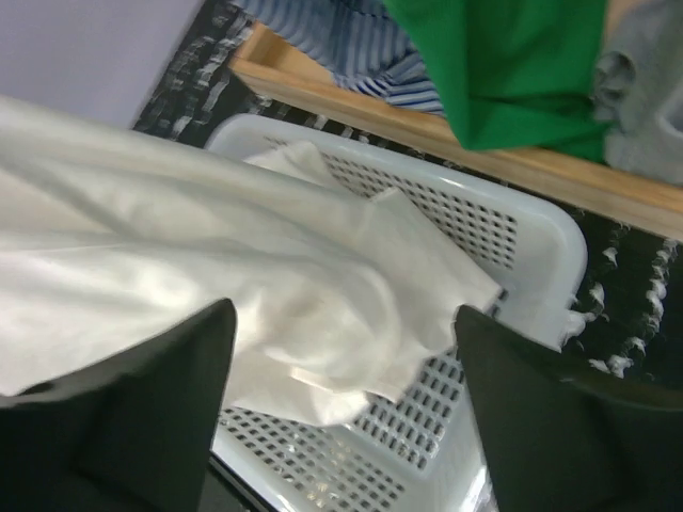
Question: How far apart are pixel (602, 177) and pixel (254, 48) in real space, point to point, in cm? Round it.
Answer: About 42 cm.

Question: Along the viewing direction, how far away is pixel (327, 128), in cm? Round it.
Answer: About 49 cm.

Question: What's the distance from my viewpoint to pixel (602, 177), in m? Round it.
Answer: About 0.31 m.

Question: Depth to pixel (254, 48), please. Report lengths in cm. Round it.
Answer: About 52 cm.

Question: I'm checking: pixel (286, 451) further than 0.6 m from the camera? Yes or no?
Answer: No.

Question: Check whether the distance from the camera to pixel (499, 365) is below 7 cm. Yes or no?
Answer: No.

